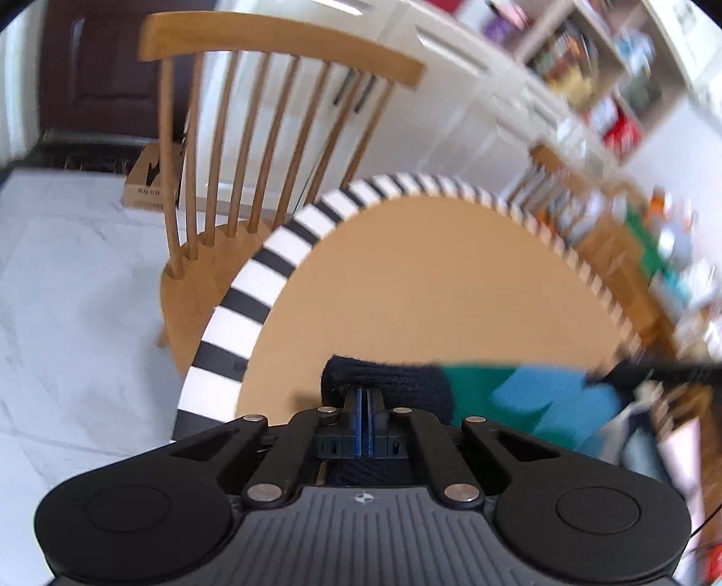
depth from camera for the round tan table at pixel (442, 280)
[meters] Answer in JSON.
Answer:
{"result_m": 0.353}
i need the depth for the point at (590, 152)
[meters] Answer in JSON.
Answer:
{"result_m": 1.082}
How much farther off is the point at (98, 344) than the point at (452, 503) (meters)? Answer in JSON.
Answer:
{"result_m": 0.661}
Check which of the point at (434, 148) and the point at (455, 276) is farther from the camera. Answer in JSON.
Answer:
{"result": "point at (434, 148)"}
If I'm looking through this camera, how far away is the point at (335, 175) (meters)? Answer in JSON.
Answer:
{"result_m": 1.102}
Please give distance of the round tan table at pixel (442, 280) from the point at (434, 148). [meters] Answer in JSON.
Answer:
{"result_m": 0.899}
